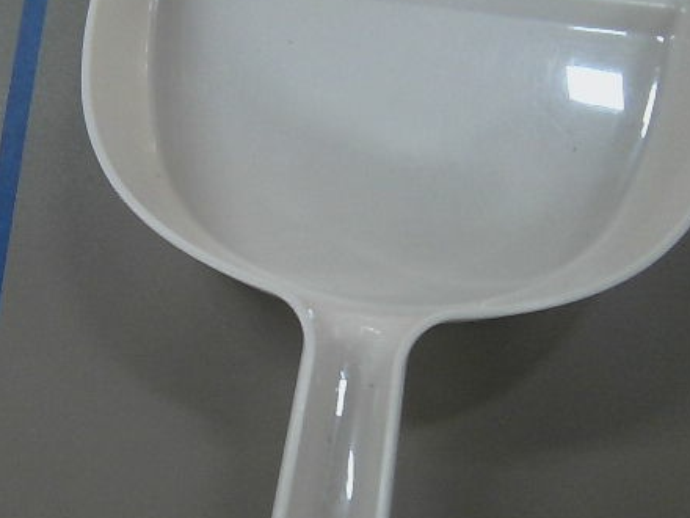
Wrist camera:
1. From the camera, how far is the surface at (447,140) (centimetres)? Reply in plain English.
It's roughly 29.3 cm from the lens.
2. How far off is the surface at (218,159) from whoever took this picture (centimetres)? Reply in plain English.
It's 29.1 cm away.
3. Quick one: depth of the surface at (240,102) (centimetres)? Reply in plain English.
Estimated at 29.6 cm.
